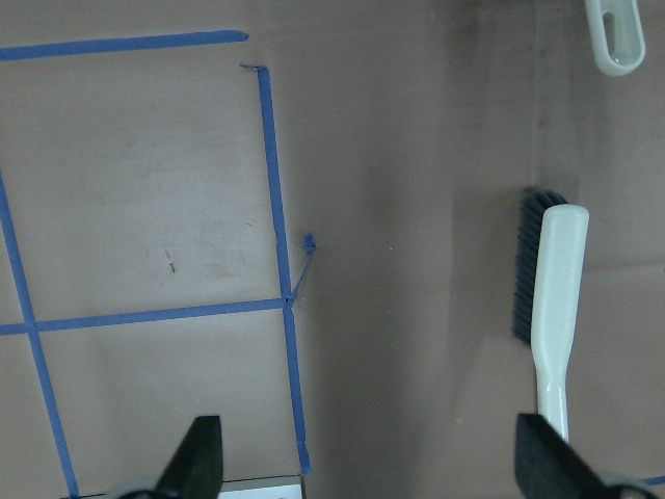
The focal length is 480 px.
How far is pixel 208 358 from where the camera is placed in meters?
0.471

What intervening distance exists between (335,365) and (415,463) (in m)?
0.143

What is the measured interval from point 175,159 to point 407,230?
0.220 meters

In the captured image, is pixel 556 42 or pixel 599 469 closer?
pixel 556 42

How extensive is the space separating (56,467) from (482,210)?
49.7 cm

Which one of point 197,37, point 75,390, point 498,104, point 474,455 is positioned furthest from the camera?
point 474,455

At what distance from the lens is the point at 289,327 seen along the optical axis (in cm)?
46.9

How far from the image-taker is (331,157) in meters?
0.434

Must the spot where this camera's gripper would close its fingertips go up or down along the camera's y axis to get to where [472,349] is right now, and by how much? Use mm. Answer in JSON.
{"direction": "down", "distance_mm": 41}

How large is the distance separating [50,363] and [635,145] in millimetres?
591

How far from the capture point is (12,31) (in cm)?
39.5

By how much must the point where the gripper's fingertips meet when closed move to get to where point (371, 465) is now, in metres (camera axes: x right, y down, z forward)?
(0.026, 0.169, 0.349)

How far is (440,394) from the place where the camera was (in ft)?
1.623

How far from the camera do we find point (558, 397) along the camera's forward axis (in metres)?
0.447

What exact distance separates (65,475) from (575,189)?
0.580 m

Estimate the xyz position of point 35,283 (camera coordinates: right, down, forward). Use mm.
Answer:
(-277, 29, 445)

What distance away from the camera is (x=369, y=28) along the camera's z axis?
0.410m

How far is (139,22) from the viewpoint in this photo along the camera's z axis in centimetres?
39.9

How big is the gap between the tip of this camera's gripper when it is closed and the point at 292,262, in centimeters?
30.2

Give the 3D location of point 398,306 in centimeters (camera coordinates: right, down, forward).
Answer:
(6.2, 5.3, 47.0)

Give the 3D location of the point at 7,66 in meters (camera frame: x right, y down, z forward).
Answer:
(-0.274, -0.155, 0.401)

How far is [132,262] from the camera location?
44.6cm

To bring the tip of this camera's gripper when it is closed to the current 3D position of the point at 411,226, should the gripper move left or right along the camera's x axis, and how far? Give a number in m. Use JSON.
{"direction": "right", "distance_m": 0.060}

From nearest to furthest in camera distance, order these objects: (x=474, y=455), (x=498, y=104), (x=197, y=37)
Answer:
(x=197, y=37) → (x=498, y=104) → (x=474, y=455)

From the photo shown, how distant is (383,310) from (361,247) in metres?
0.067

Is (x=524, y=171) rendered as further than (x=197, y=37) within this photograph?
Yes
